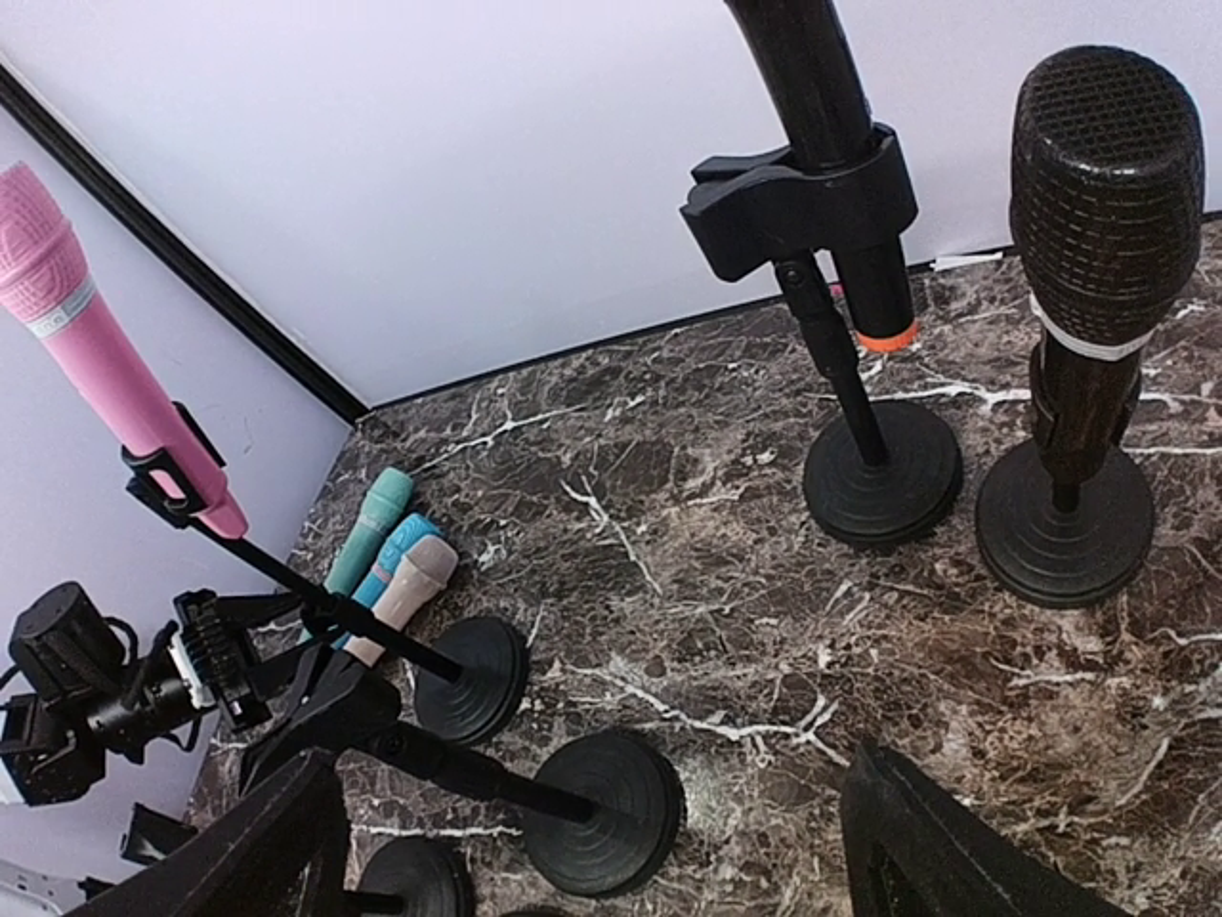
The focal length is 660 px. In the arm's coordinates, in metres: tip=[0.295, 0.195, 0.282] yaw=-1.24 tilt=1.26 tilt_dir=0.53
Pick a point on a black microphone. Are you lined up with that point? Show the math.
Black microphone: at (1110, 148)
Spot straight below the gripper: (878, 878)
Gap right in the picture ≈ 0.117 m
Gap up in the picture ≈ 0.064 m
Picture right, in the arm's axes = (cos(yaw), sin(yaw)) = (cos(-1.24), sin(-1.24)) = (0.325, -0.946)
Picture up, in the arm's axes = (-sin(yaw), cos(yaw)) = (0.946, 0.325)
Move = gap right × picture right + gap up × picture up = 0.117 × (0.325, -0.946) + 0.064 × (0.946, 0.325) = (0.099, -0.090) m
Target = tip + move = (0.295, 0.195) + (0.099, -0.090) = (0.394, 0.105) m
Distance to move = √(0.099² + (-0.090)²) = 0.134 m
Lined up (within 0.02 m)? 0.134 ≥ 0.02, so no
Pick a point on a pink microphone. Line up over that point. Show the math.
Pink microphone: at (48, 291)
Spot straight below the gripper: (878, 878)
Gap right in the picture ≈ -0.179 m
Gap up in the picture ≈ 0.152 m
Picture right, in the arm's axes = (cos(yaw), sin(yaw)) = (cos(-1.24), sin(-1.24)) = (0.325, -0.946)
Picture up, in the arm's axes = (-sin(yaw), cos(yaw)) = (0.946, 0.325)
Move = gap right × picture right + gap up × picture up = -0.179 × (0.325, -0.946) + 0.152 × (0.946, 0.325) = (0.086, 0.219) m
Target = tip + move = (0.295, 0.195) + (0.086, 0.219) = (0.381, 0.414) m
Distance to move = √(0.086² + 0.219²) = 0.235 m
Lined up before moving (within 0.02 m)? 0.235 ≥ 0.02, so no
